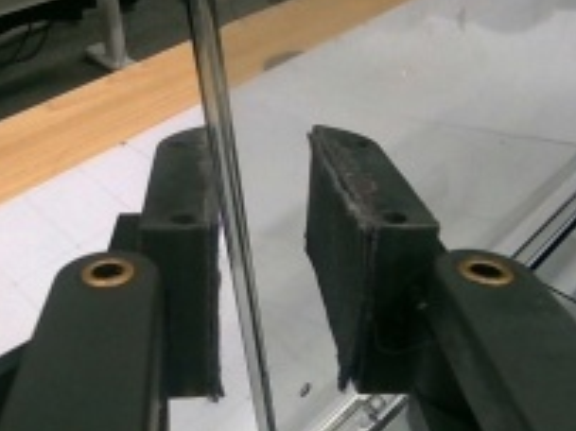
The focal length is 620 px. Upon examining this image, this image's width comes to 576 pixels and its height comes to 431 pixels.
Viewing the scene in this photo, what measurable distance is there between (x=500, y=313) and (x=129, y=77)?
37.2cm

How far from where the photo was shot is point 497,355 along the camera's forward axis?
0.206 ft

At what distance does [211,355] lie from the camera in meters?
0.084

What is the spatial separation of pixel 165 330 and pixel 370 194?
0.114 ft

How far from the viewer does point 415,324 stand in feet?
0.278

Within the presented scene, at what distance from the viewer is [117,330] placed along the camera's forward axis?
0.204 feet

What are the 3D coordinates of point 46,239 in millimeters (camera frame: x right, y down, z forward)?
(-104, 10, 255)

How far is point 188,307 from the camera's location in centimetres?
8.0

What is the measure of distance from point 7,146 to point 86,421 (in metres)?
0.326

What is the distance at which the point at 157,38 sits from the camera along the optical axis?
75.31 inches

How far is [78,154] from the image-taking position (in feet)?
1.097

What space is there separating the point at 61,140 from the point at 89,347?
31.1 cm

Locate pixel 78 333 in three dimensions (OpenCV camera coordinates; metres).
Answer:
(-0.022, 0.012, 0.061)

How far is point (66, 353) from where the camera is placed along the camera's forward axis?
58 mm

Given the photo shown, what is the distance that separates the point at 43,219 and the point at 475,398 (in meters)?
0.238

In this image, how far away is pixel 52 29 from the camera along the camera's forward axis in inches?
75.87

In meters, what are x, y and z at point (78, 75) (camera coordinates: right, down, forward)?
(-0.605, -0.403, 1.724)

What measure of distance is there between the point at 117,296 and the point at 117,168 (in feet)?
0.783
